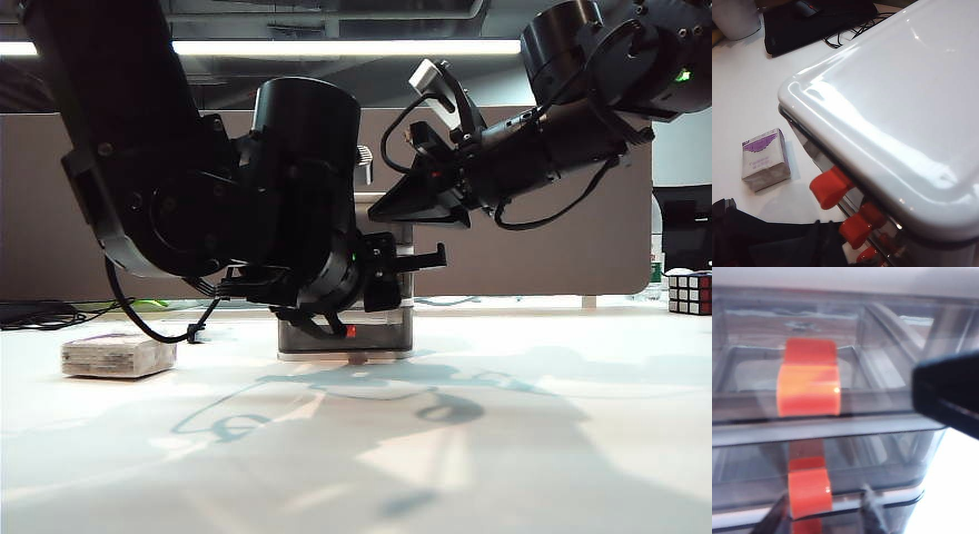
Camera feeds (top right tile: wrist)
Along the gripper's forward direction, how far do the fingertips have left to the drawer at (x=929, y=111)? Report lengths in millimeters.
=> 32 mm
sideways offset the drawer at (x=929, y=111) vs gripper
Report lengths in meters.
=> Right: 0.041 m
